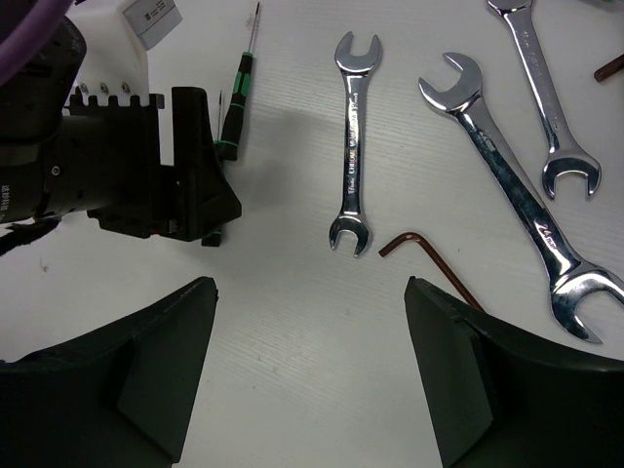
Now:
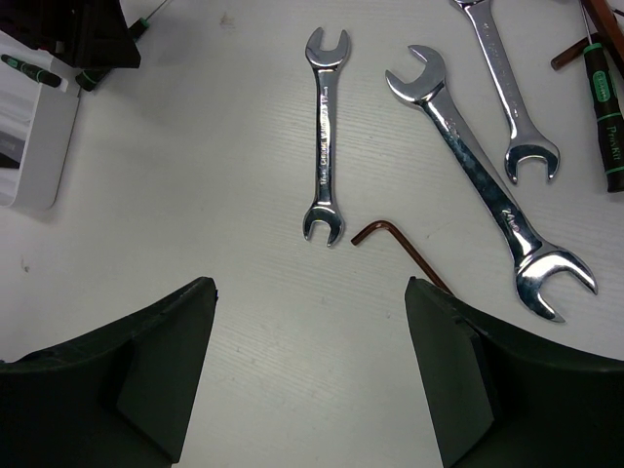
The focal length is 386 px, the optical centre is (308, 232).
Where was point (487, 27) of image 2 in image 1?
[526, 36]
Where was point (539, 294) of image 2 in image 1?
[575, 314]
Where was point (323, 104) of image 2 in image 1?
[352, 111]
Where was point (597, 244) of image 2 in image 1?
out of view
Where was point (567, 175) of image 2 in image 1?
[608, 190]
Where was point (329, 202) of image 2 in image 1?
[356, 211]
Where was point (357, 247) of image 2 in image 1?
[384, 258]
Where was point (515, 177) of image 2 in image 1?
[552, 192]
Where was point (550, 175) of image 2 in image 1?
[590, 190]
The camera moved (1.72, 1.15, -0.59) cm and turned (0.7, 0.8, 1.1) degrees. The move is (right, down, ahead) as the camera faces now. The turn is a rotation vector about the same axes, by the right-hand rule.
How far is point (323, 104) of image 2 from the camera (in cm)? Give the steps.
Match in image 1: (352, 111)
Lens distortion: small
Without the rotation = (352, 111) rotated by (-0.7, -0.8, -1.1) degrees = (344, 116)
Parallax in x = 344 - 323 = 21 px
Pixels from centre = 344 - 308 = 36 px
Depth = (focal length × move right - pixels from centre × move ahead) / parallax = (386 × 1.72 - 36 × (-0.59)) / 21 = (663.92 - (-21.24)) / 21 = 685.16 / 21 = 32.6 cm
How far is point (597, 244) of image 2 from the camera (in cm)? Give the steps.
Match in image 1: out of view, so can't triangulate
Depth by eye ≈ 25.1 cm
